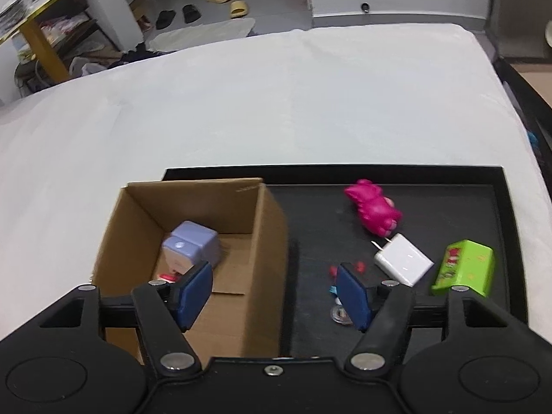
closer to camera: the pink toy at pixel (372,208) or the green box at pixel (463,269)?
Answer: The green box
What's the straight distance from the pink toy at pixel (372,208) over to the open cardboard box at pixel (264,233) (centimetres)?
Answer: 11.8 centimetres
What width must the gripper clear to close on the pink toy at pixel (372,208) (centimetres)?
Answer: 3.5 centimetres
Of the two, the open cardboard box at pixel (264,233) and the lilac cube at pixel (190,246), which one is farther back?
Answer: The lilac cube
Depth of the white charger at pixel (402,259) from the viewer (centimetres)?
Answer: 28.7 centimetres
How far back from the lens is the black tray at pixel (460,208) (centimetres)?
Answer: 31.8 centimetres
